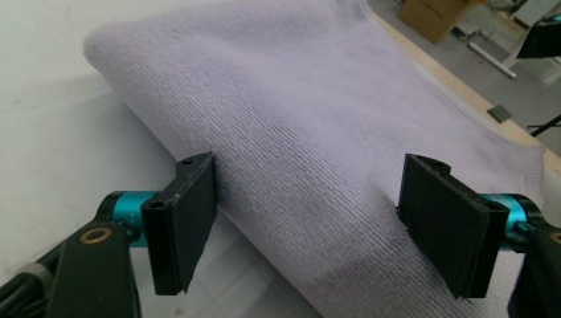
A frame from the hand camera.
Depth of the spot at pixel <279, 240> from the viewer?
about 3.4 inches
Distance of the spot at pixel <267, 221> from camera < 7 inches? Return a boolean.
true
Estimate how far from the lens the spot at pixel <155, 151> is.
about 4.9 inches
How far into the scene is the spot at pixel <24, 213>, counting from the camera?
about 3.7 inches
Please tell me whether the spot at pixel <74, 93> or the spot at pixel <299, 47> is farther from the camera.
the spot at pixel <299, 47>
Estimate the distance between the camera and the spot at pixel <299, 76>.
about 6.0 inches
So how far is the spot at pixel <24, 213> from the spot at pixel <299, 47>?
about 5.8 inches
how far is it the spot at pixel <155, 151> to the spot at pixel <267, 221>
about 2.7 inches
